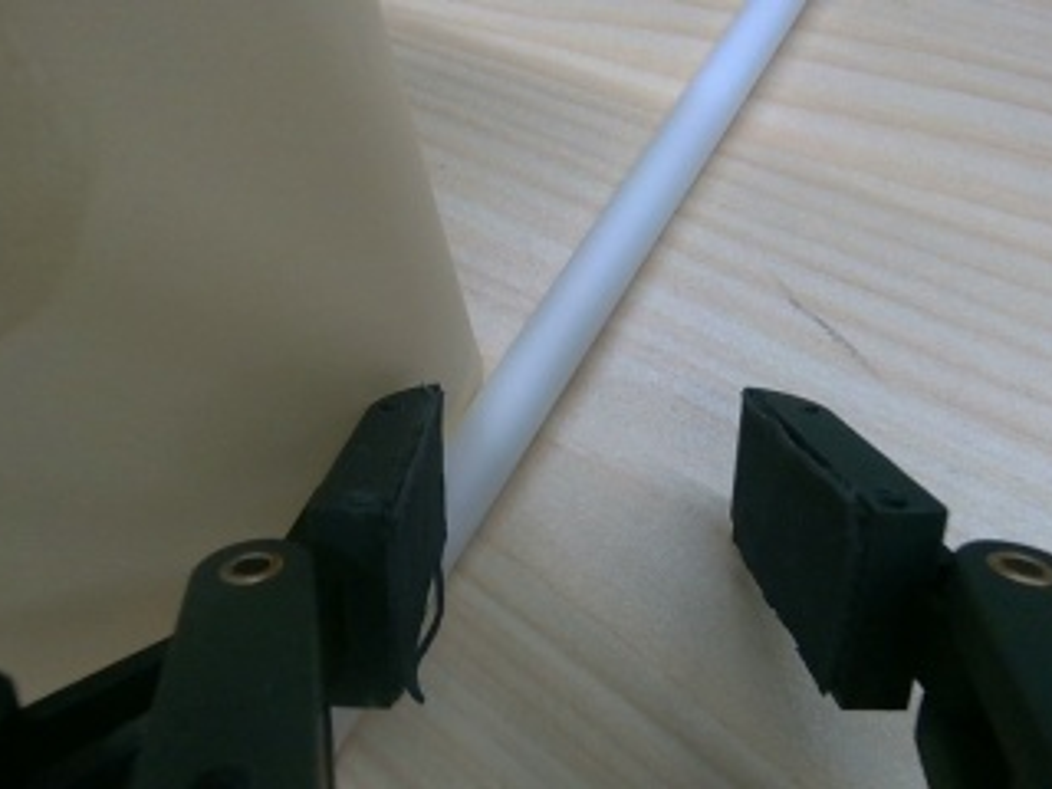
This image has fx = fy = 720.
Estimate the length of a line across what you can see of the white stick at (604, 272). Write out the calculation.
Actual size: about 1.2 cm
Opposite edges: (576, 255), (626, 286)
Size in pixels = sqrt((626 - 576)^2 + (286 - 255)^2) = 59 px
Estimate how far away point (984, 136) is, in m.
0.144
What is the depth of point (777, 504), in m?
0.083
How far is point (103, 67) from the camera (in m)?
0.062
